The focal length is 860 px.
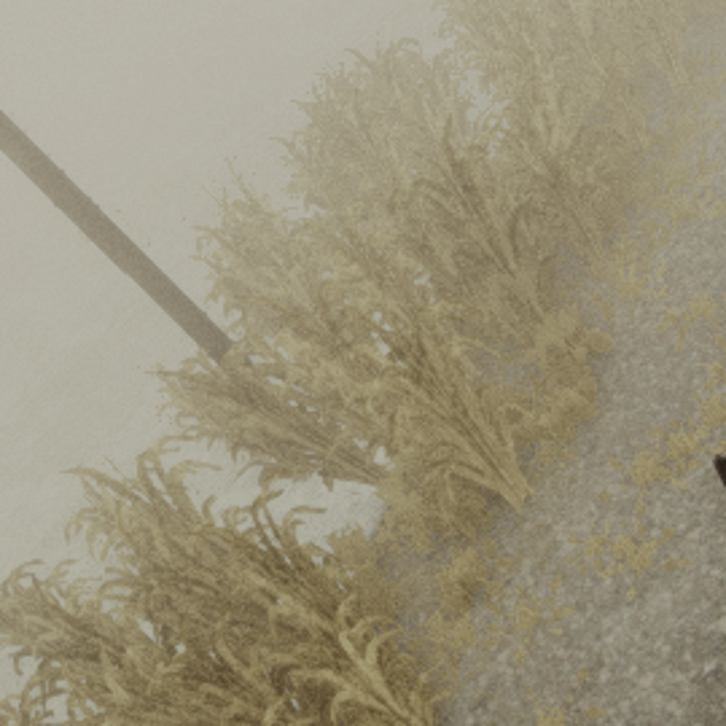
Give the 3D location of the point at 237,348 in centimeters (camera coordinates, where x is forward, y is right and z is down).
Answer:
(774, -101, -8)

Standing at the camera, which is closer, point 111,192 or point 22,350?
point 22,350

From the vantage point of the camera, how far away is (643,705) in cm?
434

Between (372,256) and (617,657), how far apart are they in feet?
12.4

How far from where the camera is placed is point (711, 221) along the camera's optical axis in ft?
23.8

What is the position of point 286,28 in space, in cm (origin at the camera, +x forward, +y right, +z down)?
(2838, -205, -1010)

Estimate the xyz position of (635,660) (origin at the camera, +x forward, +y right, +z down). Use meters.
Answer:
(4.57, 1.56, 1.70)

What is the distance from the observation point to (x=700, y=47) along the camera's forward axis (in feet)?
32.4

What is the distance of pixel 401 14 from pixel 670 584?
18.3 m

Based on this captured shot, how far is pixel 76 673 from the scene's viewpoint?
5.57m

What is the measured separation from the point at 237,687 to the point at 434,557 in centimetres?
180

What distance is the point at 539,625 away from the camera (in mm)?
5171

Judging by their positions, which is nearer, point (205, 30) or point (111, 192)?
point (111, 192)

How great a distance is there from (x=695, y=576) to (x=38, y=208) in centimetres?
2894

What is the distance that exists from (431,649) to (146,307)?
11486mm

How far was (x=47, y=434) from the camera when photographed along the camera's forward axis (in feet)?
46.7

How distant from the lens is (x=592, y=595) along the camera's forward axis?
509 cm

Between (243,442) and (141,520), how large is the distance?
1.55 meters

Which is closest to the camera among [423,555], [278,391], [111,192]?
[423,555]

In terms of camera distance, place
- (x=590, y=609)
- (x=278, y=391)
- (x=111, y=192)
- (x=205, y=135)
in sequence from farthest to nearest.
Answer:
(x=111, y=192)
(x=205, y=135)
(x=278, y=391)
(x=590, y=609)

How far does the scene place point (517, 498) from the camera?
6.02 metres

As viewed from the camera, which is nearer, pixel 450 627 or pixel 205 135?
pixel 450 627
